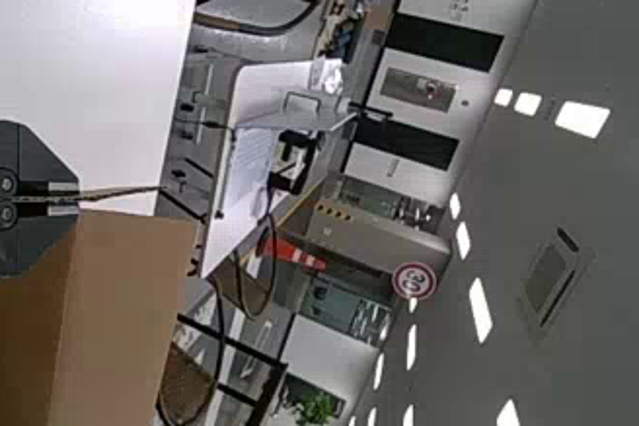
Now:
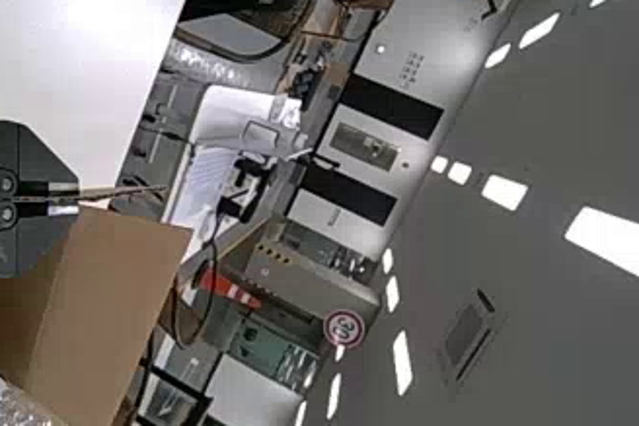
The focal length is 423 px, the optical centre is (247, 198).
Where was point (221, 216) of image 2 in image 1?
[272, 191]
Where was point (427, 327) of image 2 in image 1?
[504, 273]
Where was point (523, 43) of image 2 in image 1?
out of view
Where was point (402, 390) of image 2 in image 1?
[482, 338]
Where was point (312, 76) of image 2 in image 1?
[353, 25]
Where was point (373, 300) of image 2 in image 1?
[443, 248]
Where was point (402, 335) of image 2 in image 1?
[477, 282]
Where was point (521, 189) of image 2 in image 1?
[601, 113]
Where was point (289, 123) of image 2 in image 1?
[331, 85]
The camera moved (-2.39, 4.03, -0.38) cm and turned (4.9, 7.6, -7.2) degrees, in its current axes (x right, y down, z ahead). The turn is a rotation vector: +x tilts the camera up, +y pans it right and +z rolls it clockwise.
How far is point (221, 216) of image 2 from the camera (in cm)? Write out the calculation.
Same point in image 1: (272, 191)
Lens distortion: small
Without the rotation = (272, 191) rotated by (-4.9, -7.6, 7.2) degrees = (214, 227)
Disparity in y = 227 - 216 = 11 px
Pixels from centre = 227 - 198 = 29 px
Depth = (focal length * move down - pixels from centre * move ahead) / disparity = (423 * 4.03 - 29 * (-0.38)) / 11 = (1704.69 - (-11.02)) / 11 = 1715.71 / 11 = 156.0 cm
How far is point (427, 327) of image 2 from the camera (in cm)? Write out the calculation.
Same point in image 1: (504, 273)
Lens distortion: small
Without the rotation = (504, 273) rotated by (-4.9, -7.6, 7.2) degrees = (424, 332)
Disparity in y = 332 - 327 = 5 px, too small to triangulate
Depth by eye ≈ 506.1 cm
